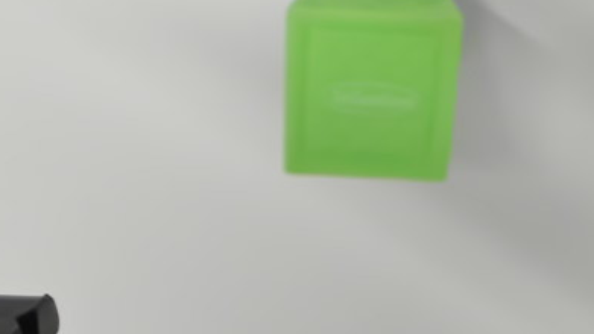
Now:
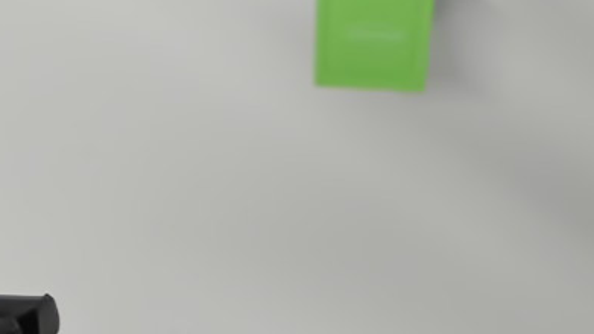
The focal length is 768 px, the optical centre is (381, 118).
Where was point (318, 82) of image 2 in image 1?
[292, 169]
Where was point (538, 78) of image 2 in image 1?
[593, 136]
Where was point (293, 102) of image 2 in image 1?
[269, 172]
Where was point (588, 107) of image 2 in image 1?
out of view
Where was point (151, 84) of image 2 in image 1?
[78, 151]
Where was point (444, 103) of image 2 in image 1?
[468, 171]
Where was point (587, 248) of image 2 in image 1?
out of view
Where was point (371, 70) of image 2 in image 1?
[369, 153]
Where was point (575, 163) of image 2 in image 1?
out of view
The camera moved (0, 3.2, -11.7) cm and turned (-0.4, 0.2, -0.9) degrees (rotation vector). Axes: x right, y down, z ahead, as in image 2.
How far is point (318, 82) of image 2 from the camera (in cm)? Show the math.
Match in image 1: (292, 169)
Lens distortion: small
Without the rotation = (292, 169) rotated by (0.4, -0.2, 0.9) degrees = (289, 162)
Shift in y = 162 - 82 = 80 px
Pixels from centre = 162 - 118 = 44 px
Depth = (focal length * move down - pixels from centre * move ahead) / shift = (768 * 3.2 - 44 * (-11.7)) / 80 = (2457.6 - (-514.8)) / 80 = 2972.4 / 80 = 37.2 cm
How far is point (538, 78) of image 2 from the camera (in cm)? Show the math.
Match in image 1: (593, 136)
Lens distortion: small
Without the rotation = (593, 136) rotated by (0.4, -0.2, 0.9) degrees = (590, 134)
Shift in y = 134 - 78 = 56 px
Pixels from centre = 134 - 118 = 16 px
Depth = (focal length * move down - pixels from centre * move ahead) / shift = (768 * 3.2 - 16 * (-11.7)) / 56 = (2457.6 - (-187.2)) / 56 = 2644.8 / 56 = 47.2 cm
